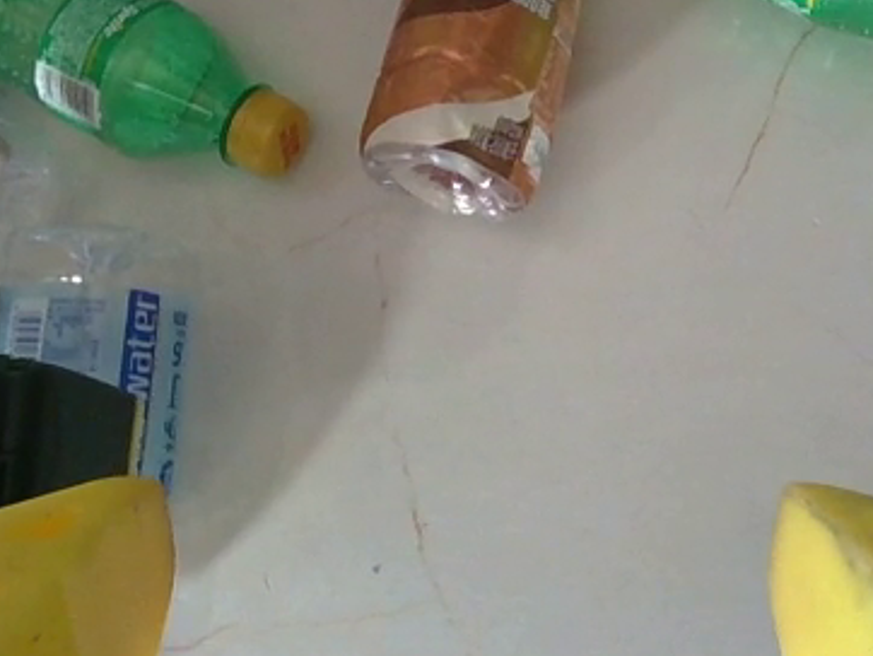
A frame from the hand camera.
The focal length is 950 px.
**Question:** Reading the objects left to right like words in a sentence, does the brown Nescafe bottle seen at (483, 22) come after or before the yellow cap seen at (264, 133)?
**Answer:** after

**Question:** Slicing the image top to bottom at a point between the brown Nescafe bottle seen at (483, 22) and the yellow cap seen at (264, 133), would the brown Nescafe bottle seen at (483, 22) be in the left or right half?
**Answer:** right

